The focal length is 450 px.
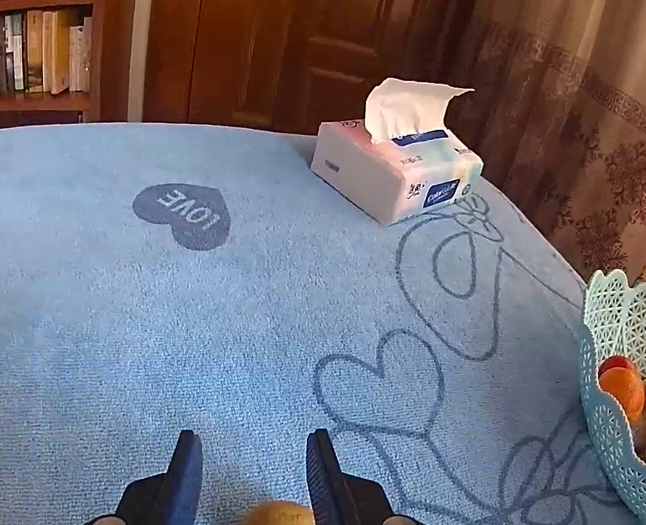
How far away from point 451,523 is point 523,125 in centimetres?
84.9

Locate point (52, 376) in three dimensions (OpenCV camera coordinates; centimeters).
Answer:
(-11.4, 4.6, 16.0)

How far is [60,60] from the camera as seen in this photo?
33.13 inches

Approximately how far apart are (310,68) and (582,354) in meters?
1.093

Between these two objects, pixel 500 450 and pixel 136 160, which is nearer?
pixel 500 450

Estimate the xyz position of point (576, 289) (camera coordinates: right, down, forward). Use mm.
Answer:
(223, 16, 347)

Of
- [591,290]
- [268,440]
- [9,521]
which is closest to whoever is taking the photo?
[9,521]

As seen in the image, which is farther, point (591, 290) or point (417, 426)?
point (591, 290)

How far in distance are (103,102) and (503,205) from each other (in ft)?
2.967

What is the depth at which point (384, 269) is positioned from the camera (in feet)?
0.932

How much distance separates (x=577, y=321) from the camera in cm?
31.1

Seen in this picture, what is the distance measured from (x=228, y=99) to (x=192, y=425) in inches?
44.52

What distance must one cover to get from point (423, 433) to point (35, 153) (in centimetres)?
33.3

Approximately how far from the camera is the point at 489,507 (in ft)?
0.560

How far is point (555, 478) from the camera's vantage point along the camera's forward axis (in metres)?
0.193

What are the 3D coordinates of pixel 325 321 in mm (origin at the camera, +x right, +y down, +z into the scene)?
(1, 30, 232)

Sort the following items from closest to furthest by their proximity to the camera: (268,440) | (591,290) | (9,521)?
(9,521) < (268,440) < (591,290)

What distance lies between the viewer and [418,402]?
207mm

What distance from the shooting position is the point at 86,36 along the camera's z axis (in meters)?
0.816

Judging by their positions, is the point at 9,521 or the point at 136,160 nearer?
the point at 9,521

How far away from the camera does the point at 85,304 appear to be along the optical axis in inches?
7.72

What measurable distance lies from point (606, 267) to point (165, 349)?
803mm

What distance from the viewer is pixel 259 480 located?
0.509 ft
